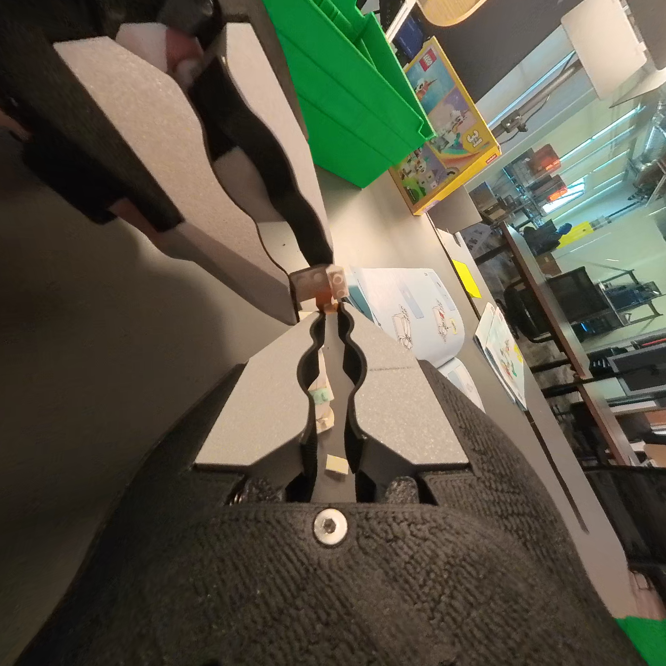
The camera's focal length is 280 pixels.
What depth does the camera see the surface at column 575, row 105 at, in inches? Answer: ~149.0 in
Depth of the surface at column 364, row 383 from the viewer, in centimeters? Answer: ~8.7 cm
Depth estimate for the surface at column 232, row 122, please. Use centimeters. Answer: ~10.2 cm
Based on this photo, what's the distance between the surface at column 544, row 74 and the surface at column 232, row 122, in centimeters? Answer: ~569.0 cm
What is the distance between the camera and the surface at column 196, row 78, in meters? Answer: ~0.096 m
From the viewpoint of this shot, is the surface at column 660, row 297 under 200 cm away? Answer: No
